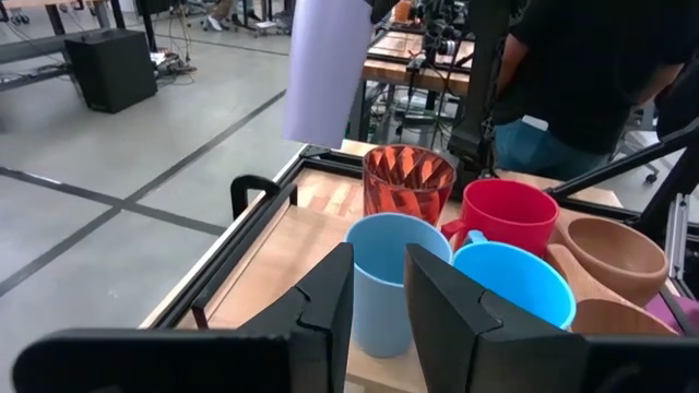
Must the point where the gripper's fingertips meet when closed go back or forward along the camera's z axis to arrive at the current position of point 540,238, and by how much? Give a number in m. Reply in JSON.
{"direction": "forward", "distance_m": 0.202}

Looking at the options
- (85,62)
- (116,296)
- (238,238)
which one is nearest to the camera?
(238,238)

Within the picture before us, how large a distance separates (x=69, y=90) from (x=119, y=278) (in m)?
2.913

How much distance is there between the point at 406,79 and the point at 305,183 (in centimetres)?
119.0

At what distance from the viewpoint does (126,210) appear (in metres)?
2.040

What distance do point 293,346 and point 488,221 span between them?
0.993ft

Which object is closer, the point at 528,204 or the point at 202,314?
the point at 202,314

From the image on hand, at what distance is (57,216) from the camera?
6.400 feet

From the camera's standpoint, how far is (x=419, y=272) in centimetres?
8.5

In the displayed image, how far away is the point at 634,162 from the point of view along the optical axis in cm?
64.1

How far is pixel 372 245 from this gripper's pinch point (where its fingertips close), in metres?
0.188

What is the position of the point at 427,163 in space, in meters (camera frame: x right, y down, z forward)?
(0.078, -0.038, 0.365)

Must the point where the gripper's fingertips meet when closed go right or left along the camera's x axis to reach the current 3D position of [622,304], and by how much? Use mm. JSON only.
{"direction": "right", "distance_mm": 203}

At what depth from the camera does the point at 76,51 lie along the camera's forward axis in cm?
286.3

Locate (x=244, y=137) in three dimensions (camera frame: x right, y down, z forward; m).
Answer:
(-0.905, -0.530, 2.973)

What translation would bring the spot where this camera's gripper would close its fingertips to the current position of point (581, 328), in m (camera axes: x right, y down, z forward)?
(0.175, 0.084, 0.172)

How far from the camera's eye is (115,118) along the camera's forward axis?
3.056 meters

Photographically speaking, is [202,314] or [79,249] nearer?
[202,314]

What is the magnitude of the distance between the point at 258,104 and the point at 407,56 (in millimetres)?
2144

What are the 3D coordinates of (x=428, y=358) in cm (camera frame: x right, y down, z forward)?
(1.8, 3.7, 8.2)

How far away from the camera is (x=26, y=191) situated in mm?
2118

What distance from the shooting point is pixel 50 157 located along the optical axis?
8.056ft

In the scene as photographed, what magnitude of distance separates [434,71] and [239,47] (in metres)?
4.518

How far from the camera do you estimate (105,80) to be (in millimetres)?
2969

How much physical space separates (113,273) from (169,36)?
15.132 ft

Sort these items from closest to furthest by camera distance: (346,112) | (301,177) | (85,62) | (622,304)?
(622,304) → (346,112) → (301,177) → (85,62)
